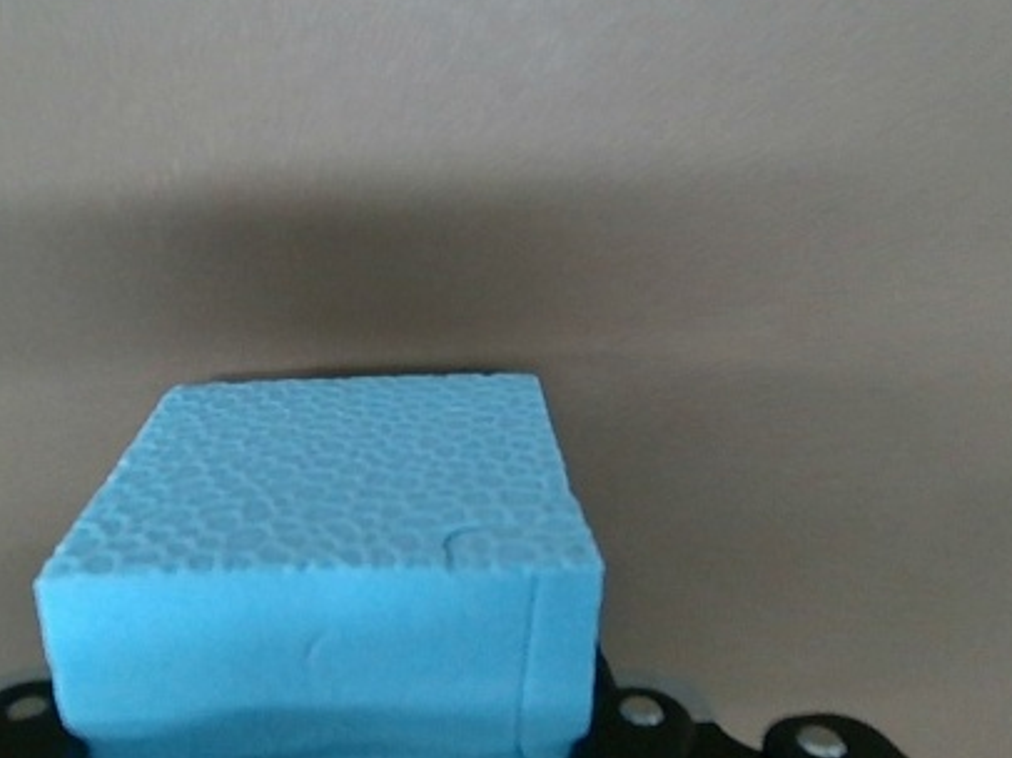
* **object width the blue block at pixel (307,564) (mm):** 61
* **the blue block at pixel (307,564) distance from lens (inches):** 4
